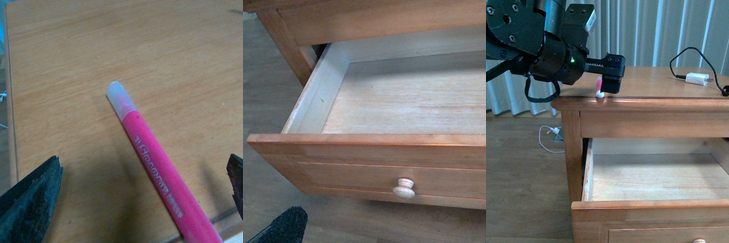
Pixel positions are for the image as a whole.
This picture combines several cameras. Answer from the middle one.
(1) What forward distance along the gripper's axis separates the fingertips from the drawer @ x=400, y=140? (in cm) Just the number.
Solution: 15.2
